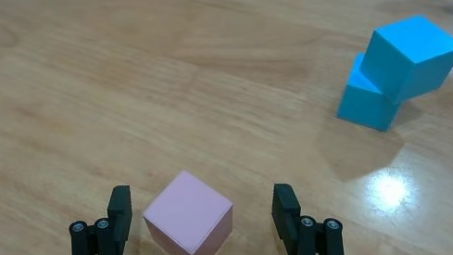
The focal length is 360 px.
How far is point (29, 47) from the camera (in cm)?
31.7
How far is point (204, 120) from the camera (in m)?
0.24
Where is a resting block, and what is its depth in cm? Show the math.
Location: (188, 218)
Endpoints: (159, 193), (221, 245)
Size in the image = sqrt((221 - 159)^2 + (245 - 193)^2) = 81 px
Real size ≈ 4.0 cm
Depth = focal length * real size / size in the image = 360 * 4.0 / 81 = 17.8 cm
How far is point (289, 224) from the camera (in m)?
0.15
